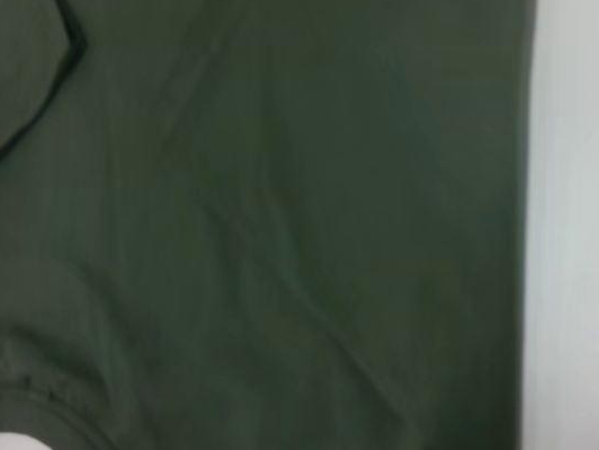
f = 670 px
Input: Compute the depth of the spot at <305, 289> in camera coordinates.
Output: 0.256 m
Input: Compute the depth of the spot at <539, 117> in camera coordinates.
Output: 0.210 m
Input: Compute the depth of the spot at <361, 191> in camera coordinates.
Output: 0.246 m
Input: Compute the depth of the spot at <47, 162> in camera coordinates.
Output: 0.358 m
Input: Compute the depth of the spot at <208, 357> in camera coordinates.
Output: 0.284 m
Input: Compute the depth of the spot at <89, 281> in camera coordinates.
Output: 0.331 m
